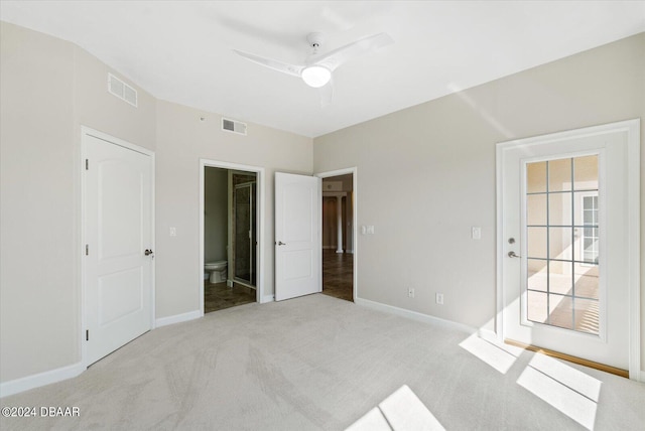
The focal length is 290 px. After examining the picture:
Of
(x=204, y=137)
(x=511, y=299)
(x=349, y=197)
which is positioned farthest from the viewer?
(x=349, y=197)

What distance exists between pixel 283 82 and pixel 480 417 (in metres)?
3.34

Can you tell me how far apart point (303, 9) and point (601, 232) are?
3025 millimetres

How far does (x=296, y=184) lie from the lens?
15.9 feet

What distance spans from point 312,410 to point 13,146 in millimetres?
2960

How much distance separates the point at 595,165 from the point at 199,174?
14.1 feet

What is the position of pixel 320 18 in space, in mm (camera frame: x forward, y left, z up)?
(2129, 11, 1451)

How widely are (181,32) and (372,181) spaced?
2.87 metres

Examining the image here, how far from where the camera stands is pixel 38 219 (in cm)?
230

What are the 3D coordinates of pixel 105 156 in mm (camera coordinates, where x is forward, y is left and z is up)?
(2809, 2110, 573)

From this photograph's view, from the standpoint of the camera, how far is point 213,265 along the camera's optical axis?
559 centimetres

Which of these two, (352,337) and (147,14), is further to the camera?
(352,337)

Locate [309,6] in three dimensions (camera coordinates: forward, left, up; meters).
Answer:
(2.01, 0.09, 1.45)

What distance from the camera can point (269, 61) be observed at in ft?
7.07

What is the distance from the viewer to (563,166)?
2.71 m

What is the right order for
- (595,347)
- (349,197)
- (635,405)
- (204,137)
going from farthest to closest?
(349,197) > (204,137) > (595,347) > (635,405)

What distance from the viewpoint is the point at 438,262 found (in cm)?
352

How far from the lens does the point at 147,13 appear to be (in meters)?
2.09

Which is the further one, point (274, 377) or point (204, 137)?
point (204, 137)

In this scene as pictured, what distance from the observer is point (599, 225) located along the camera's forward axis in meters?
2.50

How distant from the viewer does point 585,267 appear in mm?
2600

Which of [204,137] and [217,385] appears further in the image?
[204,137]

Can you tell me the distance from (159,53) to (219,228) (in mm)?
4162
